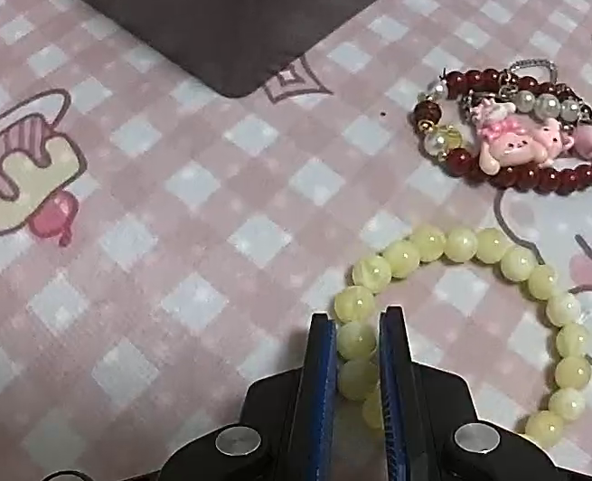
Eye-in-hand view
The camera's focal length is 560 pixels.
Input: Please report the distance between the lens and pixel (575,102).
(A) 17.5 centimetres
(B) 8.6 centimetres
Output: A
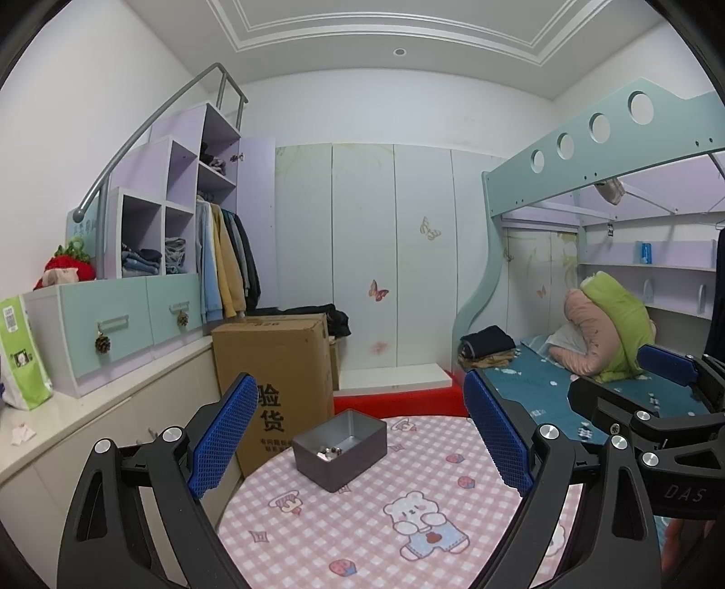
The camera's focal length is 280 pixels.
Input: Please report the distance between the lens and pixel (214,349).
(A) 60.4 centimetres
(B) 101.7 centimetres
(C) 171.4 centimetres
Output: B
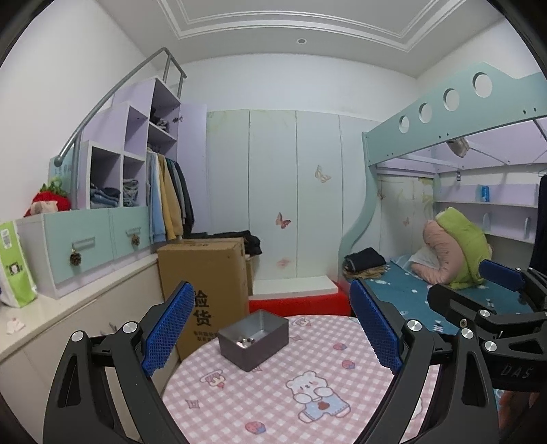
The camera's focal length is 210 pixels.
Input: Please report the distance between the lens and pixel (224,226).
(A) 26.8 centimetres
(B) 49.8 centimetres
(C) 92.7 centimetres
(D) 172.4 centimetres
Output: D
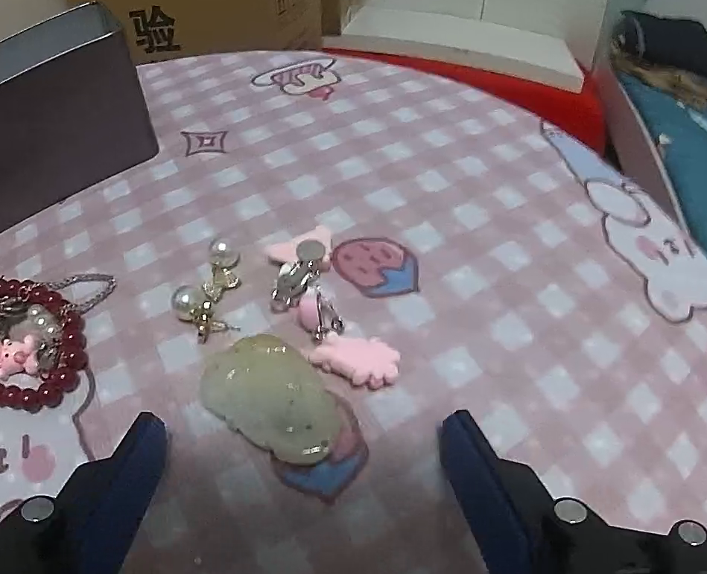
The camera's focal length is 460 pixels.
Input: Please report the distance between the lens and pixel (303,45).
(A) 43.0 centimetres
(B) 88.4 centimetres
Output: B
